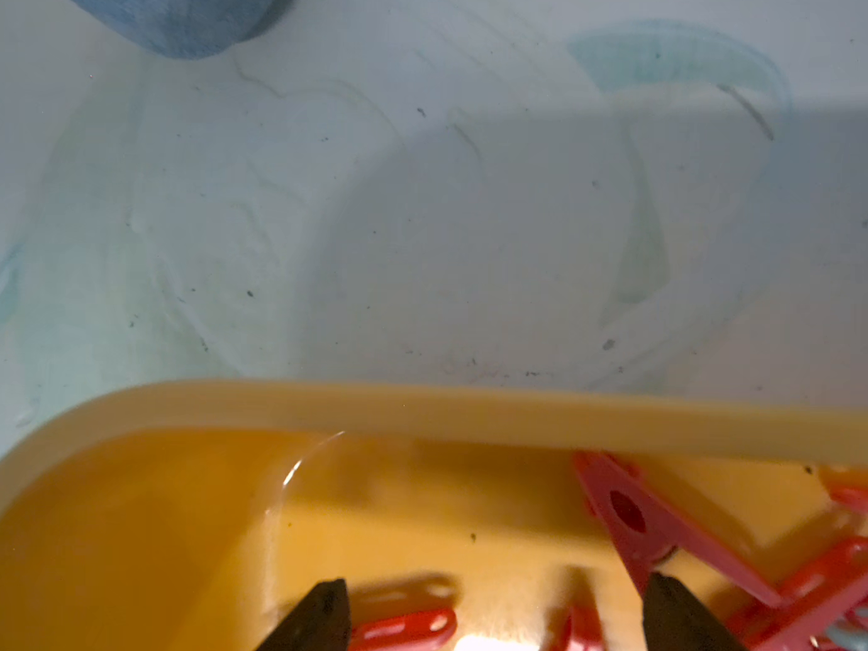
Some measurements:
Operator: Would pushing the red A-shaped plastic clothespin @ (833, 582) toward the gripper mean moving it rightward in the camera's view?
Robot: no
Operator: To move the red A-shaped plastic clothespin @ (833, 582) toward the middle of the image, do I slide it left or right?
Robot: left
